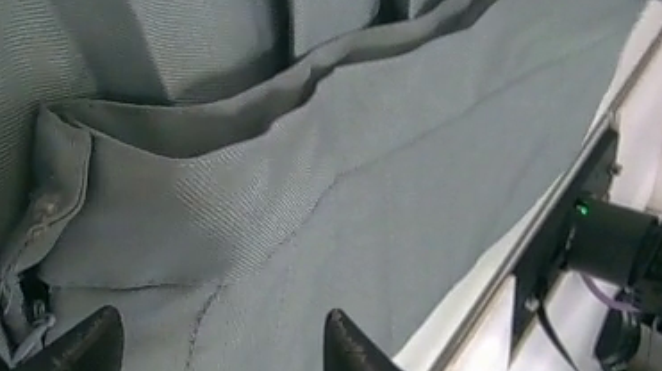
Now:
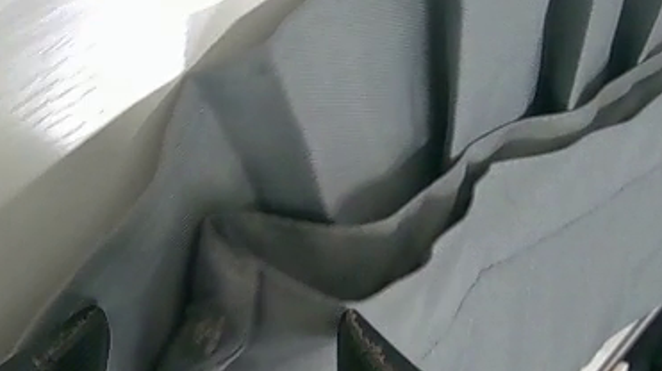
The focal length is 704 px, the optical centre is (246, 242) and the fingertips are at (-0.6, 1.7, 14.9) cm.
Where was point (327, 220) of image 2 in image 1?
[169, 102]
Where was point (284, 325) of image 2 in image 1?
[122, 187]
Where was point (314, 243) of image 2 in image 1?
[157, 123]
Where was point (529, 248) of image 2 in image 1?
[384, 157]
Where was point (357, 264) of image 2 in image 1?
[199, 138]
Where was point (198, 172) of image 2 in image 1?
[28, 49]
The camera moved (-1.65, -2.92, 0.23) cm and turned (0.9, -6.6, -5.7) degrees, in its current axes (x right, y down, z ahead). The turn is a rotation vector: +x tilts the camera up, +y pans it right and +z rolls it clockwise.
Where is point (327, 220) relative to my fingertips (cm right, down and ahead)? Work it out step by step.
Same point in image 1: (169, 102)
Lens distortion: small
Without the rotation = (169, 102) rotated by (-0.9, 6.6, 5.7) degrees = (264, 111)
Disparity in y = 111 - 220 = -109 px
Pixels from centre = 111 - 242 = -131 px
Depth = (focal length * move down - pixels from centre * move ahead) / disparity = (704 * (-2.92) - (-131) * 0.23) / (-109) = (-2055.68 - (-30.13)) / (-109) = -2025.55 / (-109) = 18.6 cm
Right of the camera = (x - centre x) * depth / focal length = (327 - 246) * 18.6 / 704 = 2.1 cm
Down from the camera = (y - centre y) * depth / focal length = (220 - 242) * 18.6 / 704 = -0.6 cm
Offset = (right, down, depth) - fingertips = (2.1, -0.6, 18.6) - (-0.6, 1.7, 14.9) = (2.7, -2.3, 3.7) cm
Between the fingers? no
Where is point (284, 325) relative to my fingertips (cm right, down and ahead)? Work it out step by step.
Same point in image 1: (122, 187)
Lens distortion: small
Without the rotation = (122, 187) rotated by (-0.9, 6.6, 5.7) degrees = (210, 191)
Disparity in y = 191 - 325 = -134 px
Pixels from centre = 191 - 242 = -51 px
Depth = (focal length * move down - pixels from centre * move ahead) / disparity = (704 * (-2.92) - (-51) * 0.23) / (-134) = (-2055.68 - (-11.73)) / (-134) = -2043.95 / (-134) = 15.3 cm
Right of the camera = (x - centre x) * depth / focal length = (284 - 246) * 15.3 / 704 = 0.8 cm
Down from the camera = (y - centre y) * depth / focal length = (325 - 242) * 15.3 / 704 = 1.8 cm
Offset = (right, down, depth) - fingertips = (0.8, 1.8, 15.3) - (-0.6, 1.7, 14.9) = (1.4, 0.1, 0.4) cm
Between the fingers? yes
